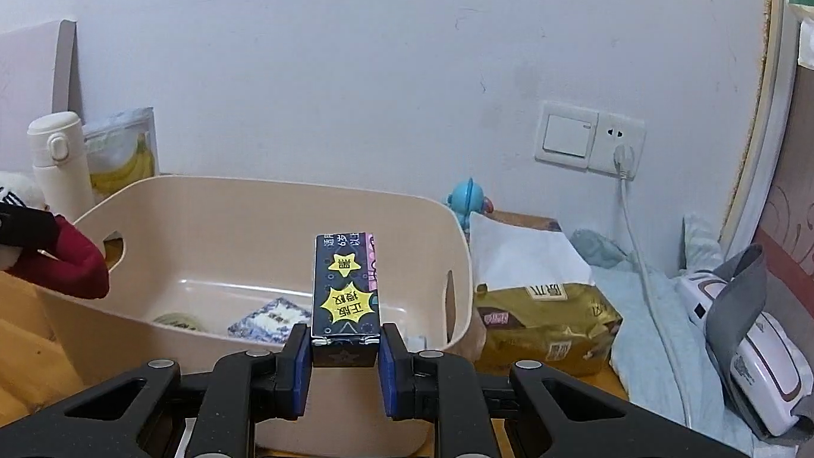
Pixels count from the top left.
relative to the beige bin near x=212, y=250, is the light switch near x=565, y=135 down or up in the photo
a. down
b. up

b.

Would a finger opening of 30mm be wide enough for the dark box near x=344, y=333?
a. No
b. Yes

b.

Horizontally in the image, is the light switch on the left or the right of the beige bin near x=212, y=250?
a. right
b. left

a.

